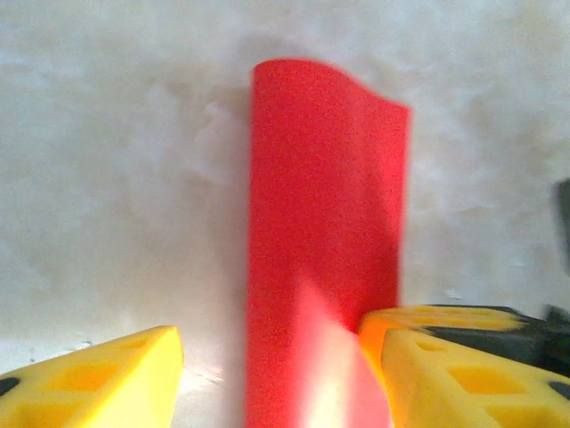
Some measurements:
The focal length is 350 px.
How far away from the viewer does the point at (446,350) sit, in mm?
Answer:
76 millimeters
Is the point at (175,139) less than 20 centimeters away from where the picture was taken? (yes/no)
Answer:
yes
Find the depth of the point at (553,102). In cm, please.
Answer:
21.4 centimeters
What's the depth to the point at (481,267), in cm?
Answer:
19.8 centimeters
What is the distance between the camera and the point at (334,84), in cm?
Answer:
15.6 centimeters
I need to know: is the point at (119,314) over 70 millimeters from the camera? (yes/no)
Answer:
yes
